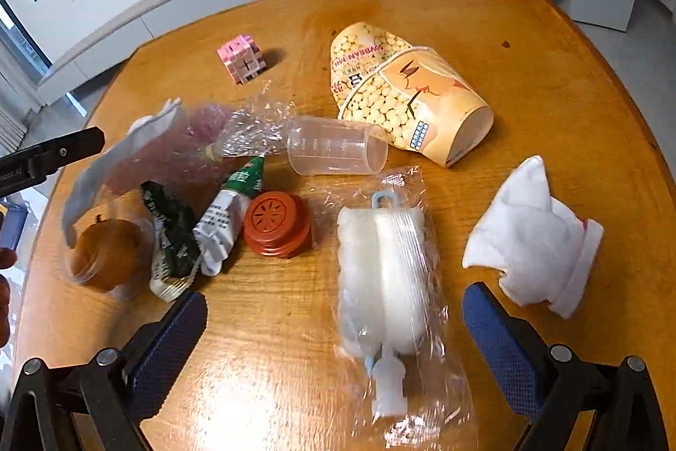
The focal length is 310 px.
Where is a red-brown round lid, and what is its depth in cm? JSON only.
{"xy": [277, 224], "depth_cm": 17.3}
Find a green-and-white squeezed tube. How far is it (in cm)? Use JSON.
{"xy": [226, 214], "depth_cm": 17.9}
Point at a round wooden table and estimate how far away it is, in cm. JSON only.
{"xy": [562, 71], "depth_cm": 22.0}
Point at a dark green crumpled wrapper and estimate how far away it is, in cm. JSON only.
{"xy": [170, 234], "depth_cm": 18.6}
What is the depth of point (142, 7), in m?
1.087
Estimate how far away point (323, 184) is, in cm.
21.6
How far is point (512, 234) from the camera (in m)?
0.140
